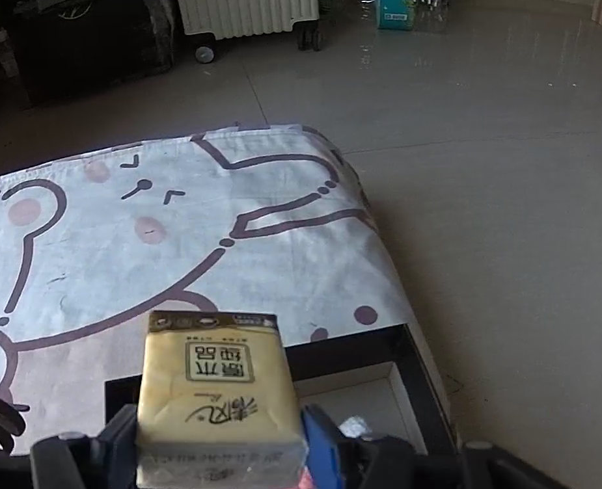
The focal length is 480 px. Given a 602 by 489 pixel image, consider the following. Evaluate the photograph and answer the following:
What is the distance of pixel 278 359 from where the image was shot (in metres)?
0.147

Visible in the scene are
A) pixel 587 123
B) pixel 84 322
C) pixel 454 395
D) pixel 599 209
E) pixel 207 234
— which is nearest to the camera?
pixel 84 322

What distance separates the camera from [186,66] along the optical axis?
117.0 centimetres

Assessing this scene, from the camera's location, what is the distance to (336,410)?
0.337 metres

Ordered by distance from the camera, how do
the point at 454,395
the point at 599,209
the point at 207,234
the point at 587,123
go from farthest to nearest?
the point at 587,123, the point at 599,209, the point at 454,395, the point at 207,234

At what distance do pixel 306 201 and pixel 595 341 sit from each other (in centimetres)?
44.8

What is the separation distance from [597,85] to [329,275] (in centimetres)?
119.9

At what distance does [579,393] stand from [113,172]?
0.640 metres

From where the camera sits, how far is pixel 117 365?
36.4 centimetres

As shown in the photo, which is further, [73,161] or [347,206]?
[73,161]

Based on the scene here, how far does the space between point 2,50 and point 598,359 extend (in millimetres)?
1361

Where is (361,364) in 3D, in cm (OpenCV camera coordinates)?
(4.4, 8.3, 33.1)

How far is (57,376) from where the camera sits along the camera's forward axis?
0.355 meters

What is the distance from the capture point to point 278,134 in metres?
0.584

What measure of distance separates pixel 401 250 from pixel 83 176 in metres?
0.445

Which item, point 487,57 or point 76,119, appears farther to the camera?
point 487,57

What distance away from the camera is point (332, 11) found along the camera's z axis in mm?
1353

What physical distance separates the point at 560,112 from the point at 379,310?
90.6 cm

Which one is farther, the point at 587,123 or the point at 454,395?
the point at 587,123

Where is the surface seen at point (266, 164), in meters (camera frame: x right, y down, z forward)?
(-0.038, -0.092, 0.550)

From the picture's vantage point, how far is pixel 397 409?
33.6 centimetres

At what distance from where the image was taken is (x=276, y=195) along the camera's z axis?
0.510 metres

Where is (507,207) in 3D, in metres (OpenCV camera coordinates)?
(0.348, -0.067, 0.763)
